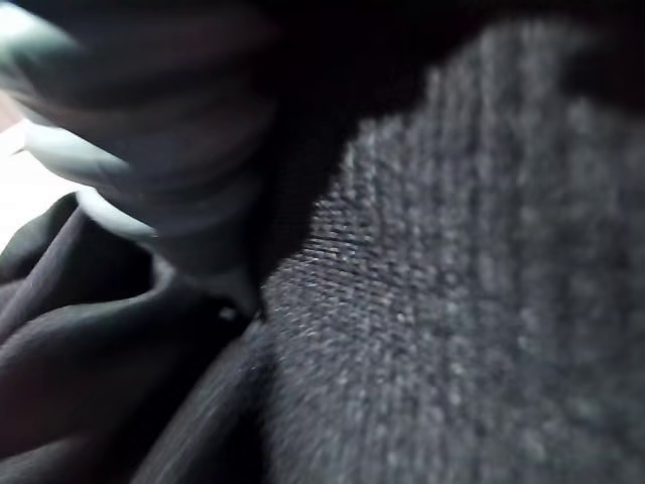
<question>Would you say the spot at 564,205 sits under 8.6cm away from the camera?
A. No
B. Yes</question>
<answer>B</answer>
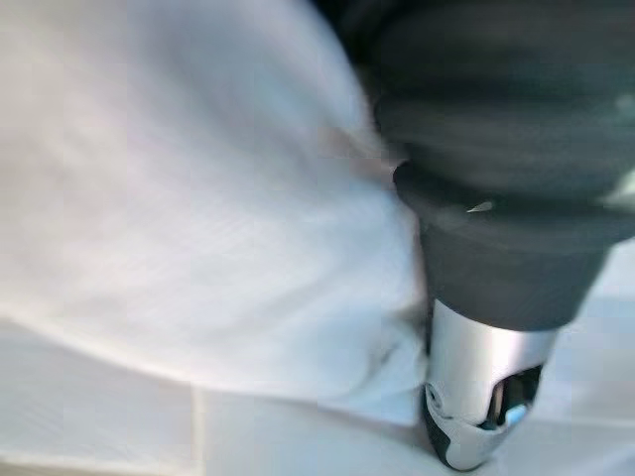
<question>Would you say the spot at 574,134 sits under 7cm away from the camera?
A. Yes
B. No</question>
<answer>B</answer>
